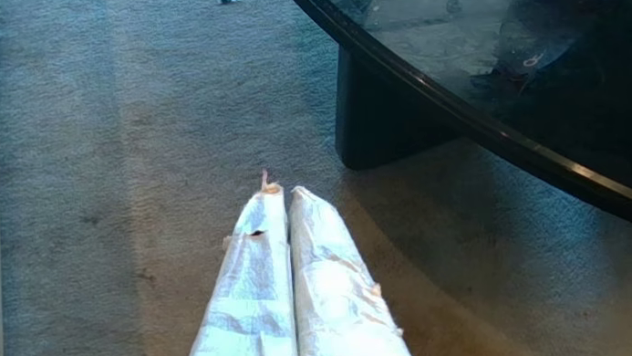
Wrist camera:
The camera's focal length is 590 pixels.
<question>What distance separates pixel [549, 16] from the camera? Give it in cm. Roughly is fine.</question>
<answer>Estimated at 39 centimetres.</answer>
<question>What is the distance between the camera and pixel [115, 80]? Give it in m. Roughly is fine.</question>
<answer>It's roughly 0.86 metres from the lens.</answer>
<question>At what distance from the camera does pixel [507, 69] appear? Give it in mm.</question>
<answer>Approximately 360 millimetres.</answer>
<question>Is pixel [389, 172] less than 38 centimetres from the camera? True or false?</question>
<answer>False</answer>
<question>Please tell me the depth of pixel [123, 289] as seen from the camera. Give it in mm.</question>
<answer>It's about 703 millimetres away.</answer>
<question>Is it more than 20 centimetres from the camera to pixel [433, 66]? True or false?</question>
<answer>True</answer>
